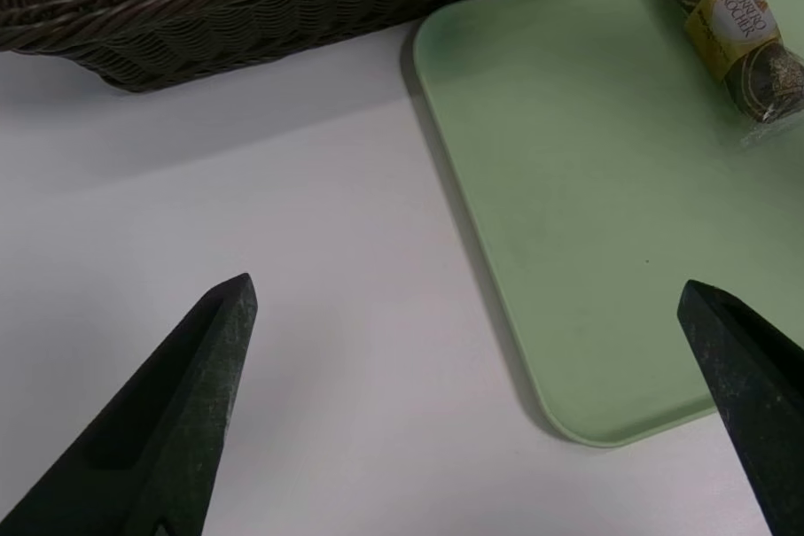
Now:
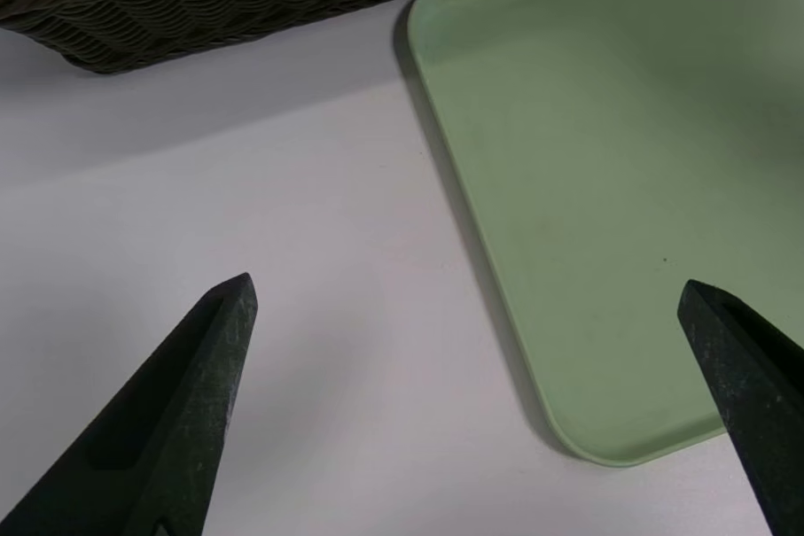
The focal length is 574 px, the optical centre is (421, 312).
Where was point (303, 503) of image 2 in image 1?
[319, 481]
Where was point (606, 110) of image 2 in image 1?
[594, 125]
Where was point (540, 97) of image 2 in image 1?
[534, 113]
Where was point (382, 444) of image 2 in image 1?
[391, 428]
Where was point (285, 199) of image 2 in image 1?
[302, 207]
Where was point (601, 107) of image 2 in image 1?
[589, 123]
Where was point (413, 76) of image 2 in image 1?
[418, 94]
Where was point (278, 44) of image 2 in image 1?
[295, 65]
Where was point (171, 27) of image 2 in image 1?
[200, 52]
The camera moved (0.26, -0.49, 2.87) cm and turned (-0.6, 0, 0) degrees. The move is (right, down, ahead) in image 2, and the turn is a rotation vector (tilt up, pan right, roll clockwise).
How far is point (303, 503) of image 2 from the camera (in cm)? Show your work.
Same point in image 1: (319, 481)
Lens distortion: small
Without the rotation = (319, 481) rotated by (0.6, 0, 0) degrees = (319, 474)
Parallax in y = 474 - 503 = -29 px
Pixels from centre = 474 - 312 = 162 px
Depth = (focal length * move down - pixels from centre * move ahead) / parallax = (574 * (-0.49) - 162 * 2.87) / (-29) = (-281.26 - 464.94) / (-29) = -746.2 / (-29) = 25.7 cm
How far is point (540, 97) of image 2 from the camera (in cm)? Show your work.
Same point in image 1: (534, 113)
Lens distortion: small
Without the rotation = (534, 113) rotated by (0.6, 0, 0) degrees = (534, 106)
Parallax in y = 106 - 97 = 9 px, too small to triangulate
Estimated depth ~ 30.5 cm
